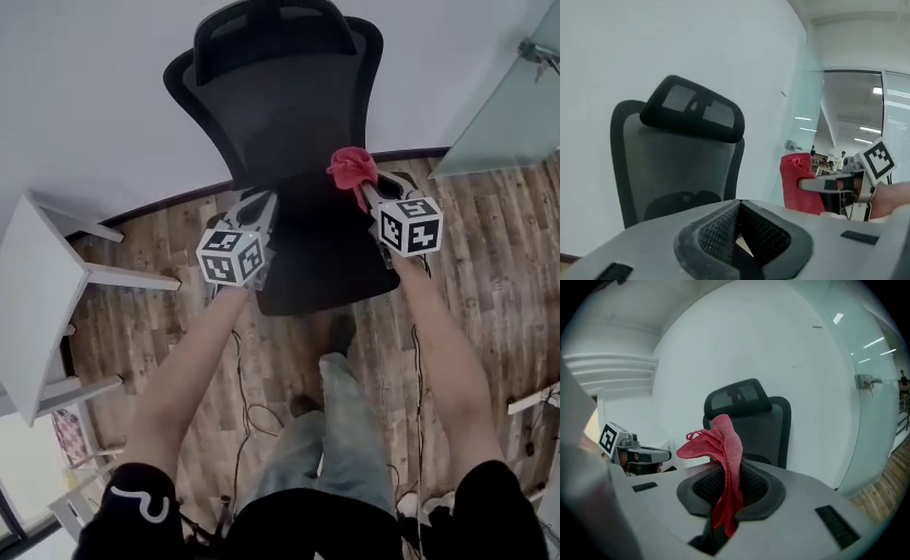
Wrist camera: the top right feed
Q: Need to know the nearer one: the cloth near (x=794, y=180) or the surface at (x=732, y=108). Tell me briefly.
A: The cloth near (x=794, y=180), by the look of it.
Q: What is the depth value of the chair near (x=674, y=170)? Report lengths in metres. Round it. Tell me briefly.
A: About 0.35 metres from the camera.
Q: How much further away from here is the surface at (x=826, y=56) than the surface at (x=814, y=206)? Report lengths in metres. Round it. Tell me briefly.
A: Close to 1.11 metres.
